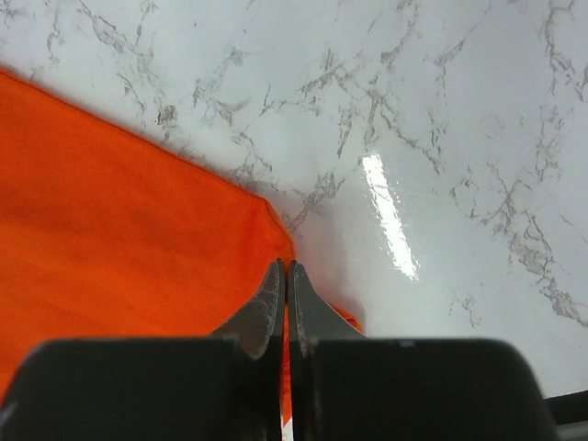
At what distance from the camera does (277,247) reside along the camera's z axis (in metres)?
0.199

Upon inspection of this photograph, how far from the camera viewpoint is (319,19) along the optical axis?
0.589 ft

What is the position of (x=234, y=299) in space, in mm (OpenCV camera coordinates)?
(-34, 45, 210)

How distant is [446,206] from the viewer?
0.192m

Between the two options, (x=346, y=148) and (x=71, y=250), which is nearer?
(x=346, y=148)

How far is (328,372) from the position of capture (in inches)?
1.29

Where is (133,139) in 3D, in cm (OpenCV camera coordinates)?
(-8.9, -4.6, 20.0)

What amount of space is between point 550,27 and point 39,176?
0.283 m

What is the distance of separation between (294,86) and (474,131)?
0.096m

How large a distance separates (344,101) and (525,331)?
0.164m

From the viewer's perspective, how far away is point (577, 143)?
0.586ft

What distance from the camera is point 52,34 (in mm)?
196

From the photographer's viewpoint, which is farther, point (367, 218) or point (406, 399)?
point (367, 218)

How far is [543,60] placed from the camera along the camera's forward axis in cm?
17.3

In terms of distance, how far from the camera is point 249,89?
7.50 inches

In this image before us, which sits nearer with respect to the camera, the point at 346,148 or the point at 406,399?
the point at 406,399

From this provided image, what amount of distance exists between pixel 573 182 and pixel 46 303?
310 mm
